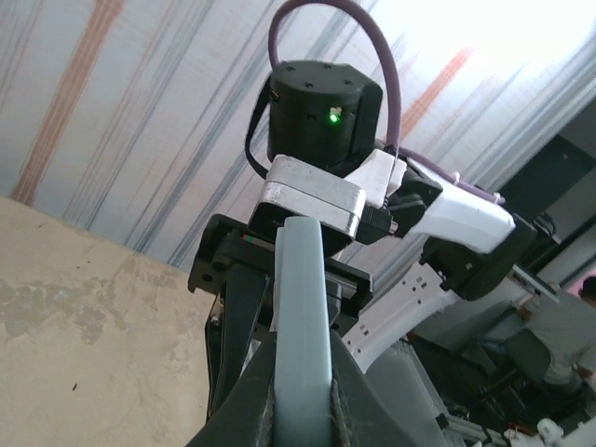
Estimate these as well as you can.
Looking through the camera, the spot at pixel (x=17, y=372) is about 15.8 inches away.
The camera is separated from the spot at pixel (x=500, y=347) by 123.3 inches.
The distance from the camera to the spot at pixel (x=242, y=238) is 7.6 inches.
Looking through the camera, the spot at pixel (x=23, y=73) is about 21.8 inches away.
